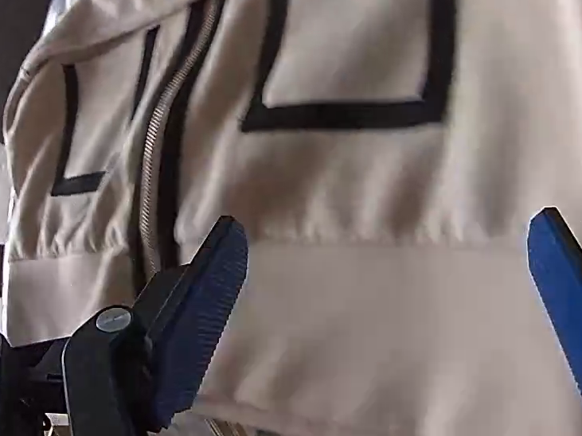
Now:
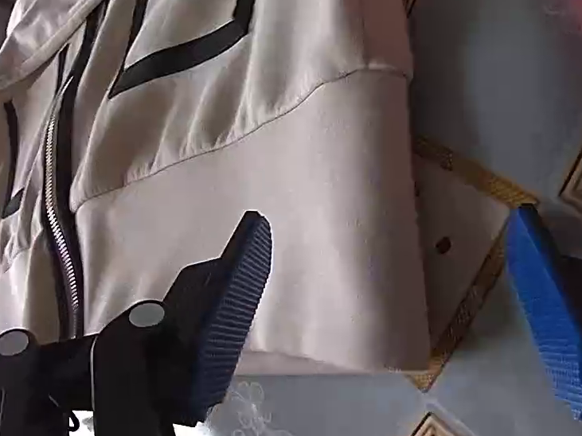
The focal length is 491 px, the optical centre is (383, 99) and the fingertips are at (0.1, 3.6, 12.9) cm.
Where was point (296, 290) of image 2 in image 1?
[494, 409]
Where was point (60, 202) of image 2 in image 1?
[160, 228]
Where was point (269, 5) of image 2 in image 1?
[481, 107]
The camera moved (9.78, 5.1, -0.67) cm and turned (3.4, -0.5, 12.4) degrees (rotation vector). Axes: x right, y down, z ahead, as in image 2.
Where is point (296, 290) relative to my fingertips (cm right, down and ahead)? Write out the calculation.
Match in image 1: (494, 409)
Lens distortion: too large to triangulate
Depth by eye ≈ 15.3 cm
Right of the camera ≈ -2.9 cm
Down from the camera ≈ 6.4 cm
Offset = (right, down, depth) − fingertips = (-2.9, 6.4, 15.3) − (0.1, 3.6, 12.9) = (-3.0, 2.8, 2.4) cm
Between the fingers? no
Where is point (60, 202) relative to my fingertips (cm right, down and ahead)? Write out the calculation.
Match in image 1: (160, 228)
Lens distortion: too large to triangulate
Depth by eye ≈ 25.8 cm
Right of the camera ≈ -20.6 cm
Down from the camera ≈ 6.5 cm
Offset = (right, down, depth) − fingertips = (-20.6, 6.5, 25.8) − (0.1, 3.6, 12.9) = (-20.7, 2.9, 12.9) cm
Between the fingers? no
